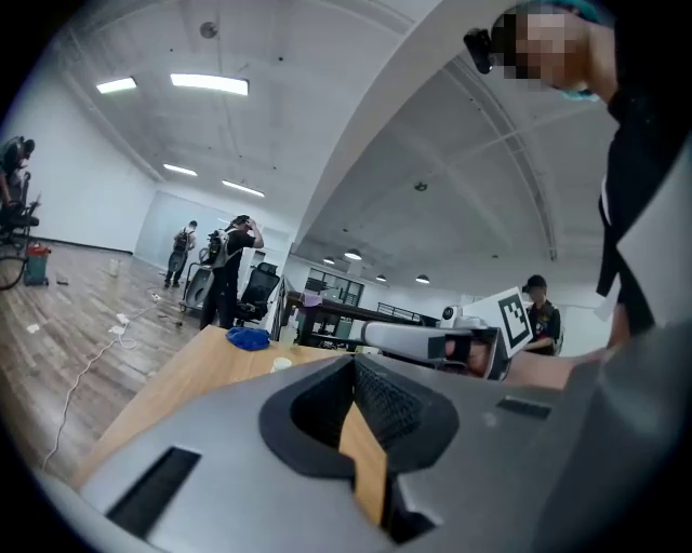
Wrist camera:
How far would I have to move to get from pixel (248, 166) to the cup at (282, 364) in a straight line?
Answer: The distance separating pixel (248, 166) and the cup at (282, 364) is roughly 5.47 m.
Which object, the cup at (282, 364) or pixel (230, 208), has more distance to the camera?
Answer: Comparing pixel (230, 208) and the cup at (282, 364), the more distant object is pixel (230, 208).
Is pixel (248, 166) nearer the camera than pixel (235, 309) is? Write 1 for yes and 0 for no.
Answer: 0
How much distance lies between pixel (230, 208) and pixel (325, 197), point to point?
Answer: The direct distance between pixel (230, 208) and pixel (325, 197) works out to 4.38 m.
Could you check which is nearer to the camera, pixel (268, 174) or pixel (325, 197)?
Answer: Of pixel (268, 174) and pixel (325, 197), the one in front from the camera's view is pixel (325, 197).
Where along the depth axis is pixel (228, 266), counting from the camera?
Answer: The camera depth at pixel (228, 266) is 1.54 m.
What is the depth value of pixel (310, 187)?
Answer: The camera sees pixel (310, 187) at a depth of 4.40 m.
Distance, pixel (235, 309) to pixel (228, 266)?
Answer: Straight-line distance, pixel (235, 309) to pixel (228, 266): 0.54 m.
